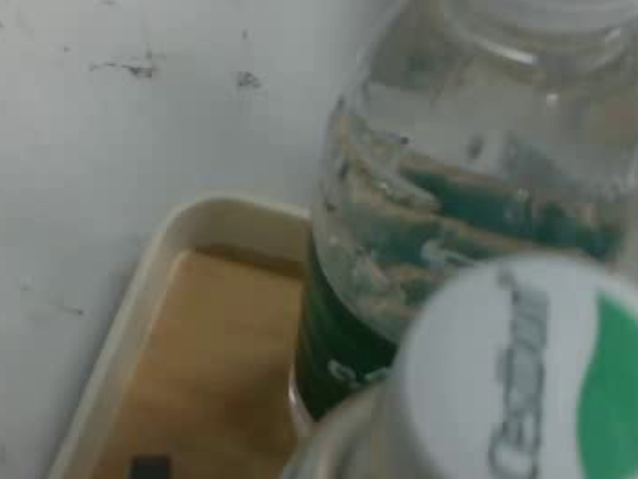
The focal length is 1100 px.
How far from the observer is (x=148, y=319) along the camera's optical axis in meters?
0.309

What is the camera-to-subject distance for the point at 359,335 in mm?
214

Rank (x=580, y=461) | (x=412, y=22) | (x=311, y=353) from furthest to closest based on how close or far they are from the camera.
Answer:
1. (x=311, y=353)
2. (x=412, y=22)
3. (x=580, y=461)

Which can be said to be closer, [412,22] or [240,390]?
[412,22]

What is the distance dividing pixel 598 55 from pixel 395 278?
5.3 cm

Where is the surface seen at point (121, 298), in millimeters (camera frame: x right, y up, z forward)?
(-57, -17, 317)

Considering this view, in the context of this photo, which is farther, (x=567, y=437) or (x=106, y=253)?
(x=106, y=253)

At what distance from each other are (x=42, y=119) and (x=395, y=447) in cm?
25.1

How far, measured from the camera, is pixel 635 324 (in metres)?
0.125

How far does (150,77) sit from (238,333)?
0.097m

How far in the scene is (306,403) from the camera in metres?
0.268

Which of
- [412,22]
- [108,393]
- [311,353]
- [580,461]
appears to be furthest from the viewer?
[108,393]

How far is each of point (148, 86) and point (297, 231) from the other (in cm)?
8.0

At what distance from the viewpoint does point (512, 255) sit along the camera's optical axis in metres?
0.186

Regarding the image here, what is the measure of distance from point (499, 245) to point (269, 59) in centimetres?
19.7

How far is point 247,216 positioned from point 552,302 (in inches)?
7.73

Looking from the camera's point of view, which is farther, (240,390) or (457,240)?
(240,390)

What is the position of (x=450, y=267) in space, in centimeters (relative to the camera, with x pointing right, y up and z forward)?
(2.2, -0.5, 18.8)

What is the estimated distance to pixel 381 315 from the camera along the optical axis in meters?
0.204

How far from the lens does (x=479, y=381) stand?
4.75 inches

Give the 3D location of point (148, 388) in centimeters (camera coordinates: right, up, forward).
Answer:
(-4.7, -4.1, 30.1)

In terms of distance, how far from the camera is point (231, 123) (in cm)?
35.2

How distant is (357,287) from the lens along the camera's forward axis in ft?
0.667
